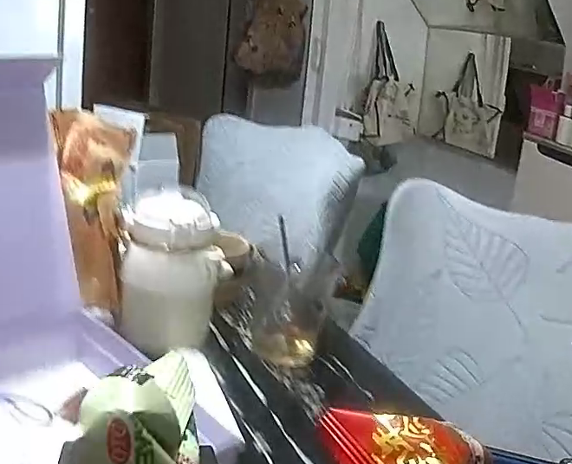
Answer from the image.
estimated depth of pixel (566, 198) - 164.6 centimetres.
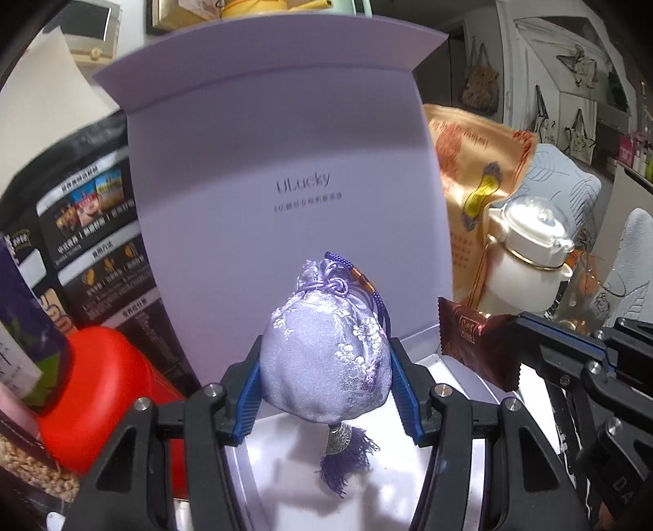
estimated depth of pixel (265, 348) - 9.5 centimetres.
